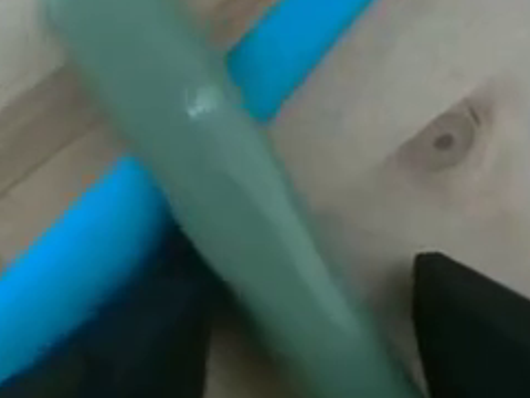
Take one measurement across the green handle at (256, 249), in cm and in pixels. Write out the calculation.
Real size ≈ 1.4 cm
Endpoints: (219, 273), (307, 218)
Size in the image = √((307 − 219)² + (273 − 218)²) = 104 px
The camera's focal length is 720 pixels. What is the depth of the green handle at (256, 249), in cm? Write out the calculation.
Depth = focal length × real size ÷ size in the image = 720 × 1.4 ÷ 104 = 9.7 cm
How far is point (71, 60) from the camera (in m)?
0.113
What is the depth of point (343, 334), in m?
0.096
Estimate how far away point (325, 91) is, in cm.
11.2
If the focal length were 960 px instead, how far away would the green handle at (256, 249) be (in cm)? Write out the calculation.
Depth = focal length × real size ÷ size in the image = 960 × 1.4 ÷ 104 = 12.9 cm
